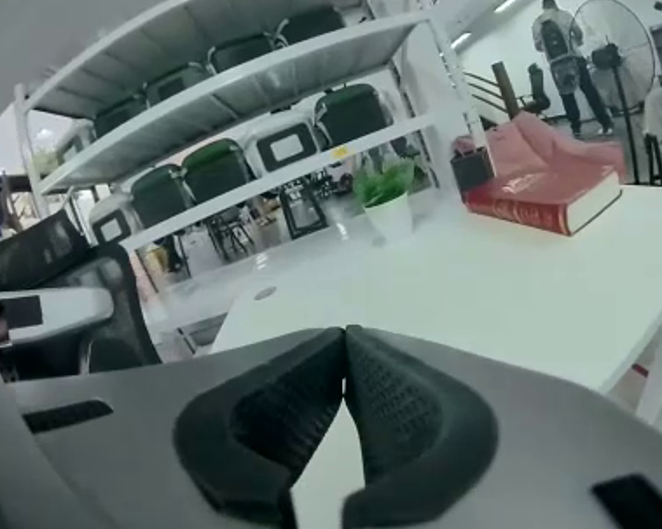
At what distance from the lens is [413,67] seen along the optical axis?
3.848 ft

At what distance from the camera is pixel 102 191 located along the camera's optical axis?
4399mm

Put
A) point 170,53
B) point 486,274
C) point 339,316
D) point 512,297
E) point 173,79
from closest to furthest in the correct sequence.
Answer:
1. point 512,297
2. point 486,274
3. point 339,316
4. point 173,79
5. point 170,53

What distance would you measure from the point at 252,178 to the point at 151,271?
1.155 meters

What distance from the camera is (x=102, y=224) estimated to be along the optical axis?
3.655 ft

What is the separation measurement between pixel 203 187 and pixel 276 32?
76.4 cm

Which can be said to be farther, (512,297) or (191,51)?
(191,51)

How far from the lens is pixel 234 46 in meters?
0.831

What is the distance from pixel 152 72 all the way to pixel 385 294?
167.8 cm

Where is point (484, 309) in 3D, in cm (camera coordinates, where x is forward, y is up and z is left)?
(30.2, -6.3, -18.5)

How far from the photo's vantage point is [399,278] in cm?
46.9

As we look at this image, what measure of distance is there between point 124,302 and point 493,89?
18.575 ft

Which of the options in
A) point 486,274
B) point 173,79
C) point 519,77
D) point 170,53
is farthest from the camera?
point 519,77

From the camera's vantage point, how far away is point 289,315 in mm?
515

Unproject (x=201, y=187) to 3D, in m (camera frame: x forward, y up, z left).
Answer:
(1.062, 0.314, 0.572)

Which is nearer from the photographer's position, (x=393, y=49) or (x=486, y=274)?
(x=486, y=274)

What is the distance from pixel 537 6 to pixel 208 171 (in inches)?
215.40

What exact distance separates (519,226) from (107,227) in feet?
5.378

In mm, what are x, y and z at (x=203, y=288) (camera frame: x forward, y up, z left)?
(1397, -153, 688)

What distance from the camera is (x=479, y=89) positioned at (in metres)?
3.813

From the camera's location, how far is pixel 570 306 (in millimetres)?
229

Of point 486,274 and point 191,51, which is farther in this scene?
point 191,51

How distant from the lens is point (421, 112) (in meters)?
1.337
